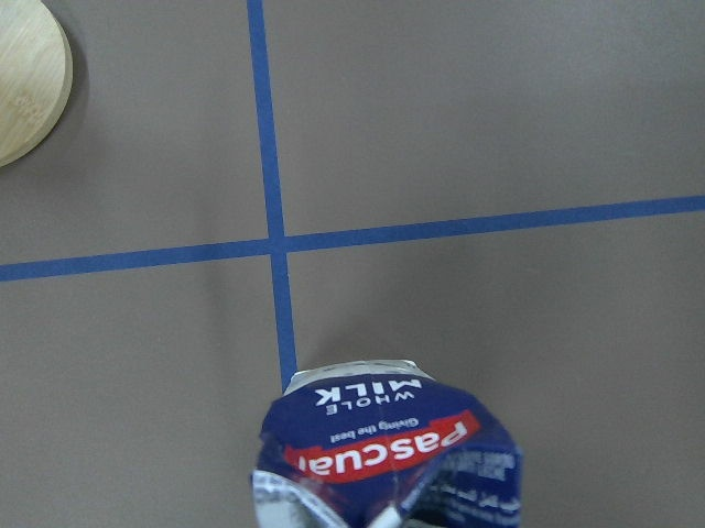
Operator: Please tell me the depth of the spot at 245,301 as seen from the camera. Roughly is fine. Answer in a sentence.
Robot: It's 12in away.
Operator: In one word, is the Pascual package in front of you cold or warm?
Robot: Unknown
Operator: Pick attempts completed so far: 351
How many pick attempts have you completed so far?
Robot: 351 pick attempts
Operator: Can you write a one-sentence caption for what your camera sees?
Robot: A package with printed branding sits on a grey surface marked with crossing lines, with part of a wooden object in the corner.
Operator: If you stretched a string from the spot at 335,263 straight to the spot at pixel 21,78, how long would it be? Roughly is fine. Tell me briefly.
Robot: Approximately 9in.
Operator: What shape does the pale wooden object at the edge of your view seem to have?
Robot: It looks round, though only part of it is in view.
